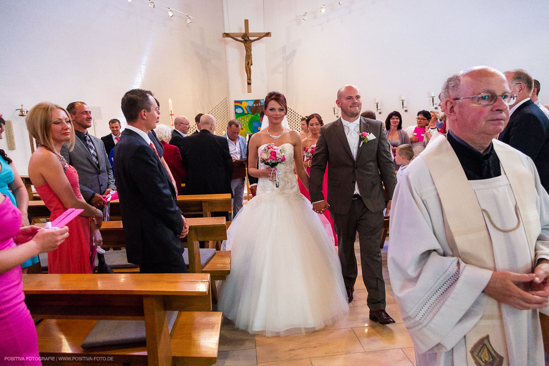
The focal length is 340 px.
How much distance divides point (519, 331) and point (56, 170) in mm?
2591

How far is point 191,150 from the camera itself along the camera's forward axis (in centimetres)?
426

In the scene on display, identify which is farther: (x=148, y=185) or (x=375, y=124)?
(x=375, y=124)

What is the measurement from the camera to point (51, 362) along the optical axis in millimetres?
1682

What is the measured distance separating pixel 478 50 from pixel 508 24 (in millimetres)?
628

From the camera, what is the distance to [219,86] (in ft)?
36.5

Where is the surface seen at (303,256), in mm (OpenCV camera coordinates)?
(233, 603, 2805)

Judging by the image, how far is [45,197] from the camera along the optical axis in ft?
7.48

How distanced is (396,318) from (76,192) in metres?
2.67

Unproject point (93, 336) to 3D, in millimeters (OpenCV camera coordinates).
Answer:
(-893, 758, 1697)

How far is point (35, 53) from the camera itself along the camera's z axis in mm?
5395

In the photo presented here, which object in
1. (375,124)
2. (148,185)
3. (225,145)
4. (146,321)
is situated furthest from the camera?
(225,145)

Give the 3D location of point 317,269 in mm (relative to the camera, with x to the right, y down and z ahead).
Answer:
(354, 706, 2814)

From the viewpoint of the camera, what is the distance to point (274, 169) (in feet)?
10.3

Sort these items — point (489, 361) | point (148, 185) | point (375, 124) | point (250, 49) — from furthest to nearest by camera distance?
point (250, 49) → point (375, 124) → point (148, 185) → point (489, 361)

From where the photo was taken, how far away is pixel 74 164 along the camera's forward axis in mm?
3361

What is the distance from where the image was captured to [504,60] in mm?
6836

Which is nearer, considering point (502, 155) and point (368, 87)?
point (502, 155)

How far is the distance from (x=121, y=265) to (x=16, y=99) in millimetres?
4083

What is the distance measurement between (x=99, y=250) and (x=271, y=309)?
131 cm

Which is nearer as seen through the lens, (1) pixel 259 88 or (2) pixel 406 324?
(2) pixel 406 324

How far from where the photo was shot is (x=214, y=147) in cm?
426

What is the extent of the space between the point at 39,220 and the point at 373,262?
175 inches
